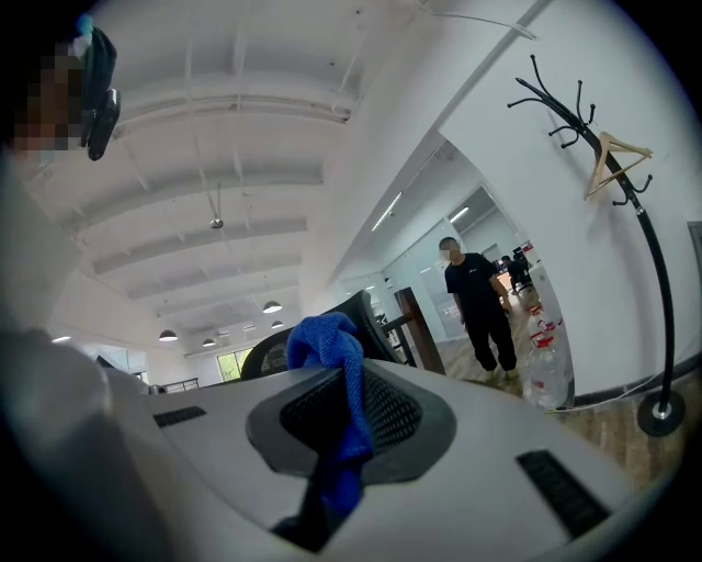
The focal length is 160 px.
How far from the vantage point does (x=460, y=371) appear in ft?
6.021

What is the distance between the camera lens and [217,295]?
400.4 cm

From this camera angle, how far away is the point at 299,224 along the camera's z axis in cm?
354.3

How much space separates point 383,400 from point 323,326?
56mm

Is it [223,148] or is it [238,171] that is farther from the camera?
[238,171]

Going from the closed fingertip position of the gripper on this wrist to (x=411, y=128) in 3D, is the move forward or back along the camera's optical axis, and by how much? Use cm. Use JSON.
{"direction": "forward", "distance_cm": 94.6}

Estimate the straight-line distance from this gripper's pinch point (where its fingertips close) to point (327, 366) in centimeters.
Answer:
1.8

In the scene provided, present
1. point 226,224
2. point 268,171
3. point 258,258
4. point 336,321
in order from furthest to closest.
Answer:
point 258,258 > point 226,224 > point 268,171 > point 336,321

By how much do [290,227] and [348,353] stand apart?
12.440ft

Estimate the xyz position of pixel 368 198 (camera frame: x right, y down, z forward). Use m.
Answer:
(0.147, -0.905, 1.762)

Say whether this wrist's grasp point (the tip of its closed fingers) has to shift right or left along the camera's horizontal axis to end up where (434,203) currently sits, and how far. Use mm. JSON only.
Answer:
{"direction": "right", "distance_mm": 1559}

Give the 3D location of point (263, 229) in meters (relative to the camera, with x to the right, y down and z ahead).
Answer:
(-1.914, -1.015, 3.159)

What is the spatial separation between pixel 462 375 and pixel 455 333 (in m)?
1.624

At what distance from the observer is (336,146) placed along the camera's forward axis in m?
2.126

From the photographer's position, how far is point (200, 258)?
2.829 m

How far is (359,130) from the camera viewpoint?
1.569 meters

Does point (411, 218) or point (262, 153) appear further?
point (411, 218)

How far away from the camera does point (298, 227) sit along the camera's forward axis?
3.527m

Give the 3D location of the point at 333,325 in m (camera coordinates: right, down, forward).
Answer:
(-0.013, 0.030, 0.103)

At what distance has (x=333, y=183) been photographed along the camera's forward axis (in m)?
2.336

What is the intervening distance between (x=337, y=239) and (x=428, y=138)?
6.183 feet

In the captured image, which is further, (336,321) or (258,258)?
(258,258)

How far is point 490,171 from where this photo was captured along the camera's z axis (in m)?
0.742

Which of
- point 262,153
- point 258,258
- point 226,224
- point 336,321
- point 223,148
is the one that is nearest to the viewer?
point 336,321

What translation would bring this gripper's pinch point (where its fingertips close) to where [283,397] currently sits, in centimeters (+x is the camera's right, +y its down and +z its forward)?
(-2.2, -0.5, -5.1)

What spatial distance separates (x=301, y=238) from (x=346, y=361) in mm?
4182

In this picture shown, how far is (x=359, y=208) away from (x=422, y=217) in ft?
6.222
